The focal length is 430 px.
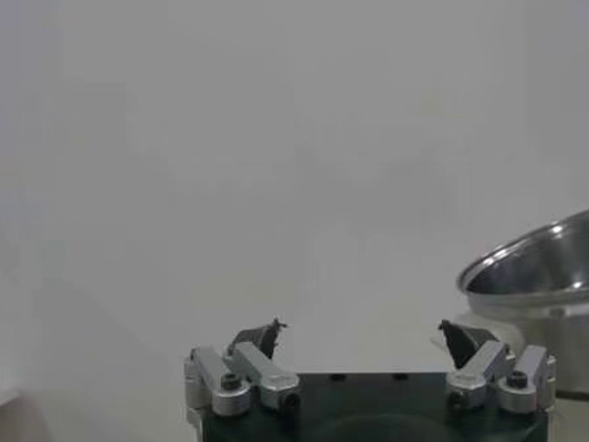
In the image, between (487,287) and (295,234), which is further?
(295,234)

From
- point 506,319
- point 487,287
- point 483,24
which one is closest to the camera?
point 506,319

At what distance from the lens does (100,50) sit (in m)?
0.66

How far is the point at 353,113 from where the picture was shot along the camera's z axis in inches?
25.62

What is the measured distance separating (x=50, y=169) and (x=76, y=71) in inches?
5.72

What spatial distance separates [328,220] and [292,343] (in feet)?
0.65

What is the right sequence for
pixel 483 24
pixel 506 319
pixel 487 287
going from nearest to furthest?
pixel 506 319 < pixel 487 287 < pixel 483 24

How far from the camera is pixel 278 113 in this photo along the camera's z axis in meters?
0.65

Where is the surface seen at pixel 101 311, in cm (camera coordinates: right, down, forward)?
(-28.6, 13.5, 67.3)

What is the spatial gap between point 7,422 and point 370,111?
71.9 cm

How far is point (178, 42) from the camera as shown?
25.66 inches

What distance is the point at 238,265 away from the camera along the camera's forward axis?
2.182 feet

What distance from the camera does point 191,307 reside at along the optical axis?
0.67 m

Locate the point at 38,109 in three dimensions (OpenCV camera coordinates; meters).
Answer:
(-0.365, -0.159, 0.662)

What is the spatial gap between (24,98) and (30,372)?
403 mm

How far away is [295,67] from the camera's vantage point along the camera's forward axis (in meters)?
0.65

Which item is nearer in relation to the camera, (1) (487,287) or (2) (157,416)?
(1) (487,287)

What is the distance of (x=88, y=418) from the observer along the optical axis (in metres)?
0.68

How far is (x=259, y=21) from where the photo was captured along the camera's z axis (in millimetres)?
649

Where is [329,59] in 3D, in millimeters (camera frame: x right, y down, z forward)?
(53, -240, 649)

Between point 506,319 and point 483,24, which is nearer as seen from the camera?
point 506,319

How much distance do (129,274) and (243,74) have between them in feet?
1.12

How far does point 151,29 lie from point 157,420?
582 millimetres
